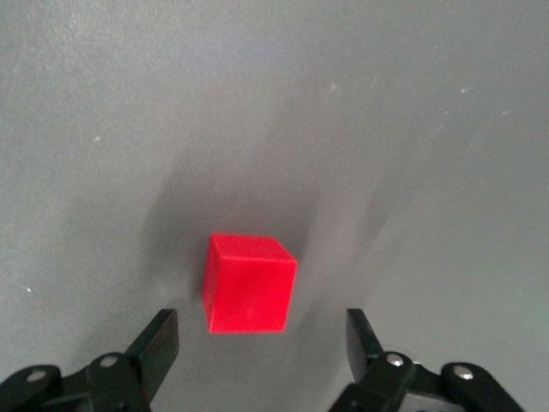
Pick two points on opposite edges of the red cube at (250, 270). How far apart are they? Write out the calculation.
Real span: about 4.5 cm
Opposite edges: (245, 332), (253, 236)
Span in the image = sqrt((253 - 245)^2 + (332 - 236)^2) = 96 px
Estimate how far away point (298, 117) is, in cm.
16.1
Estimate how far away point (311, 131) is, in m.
0.16
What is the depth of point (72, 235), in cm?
13.9
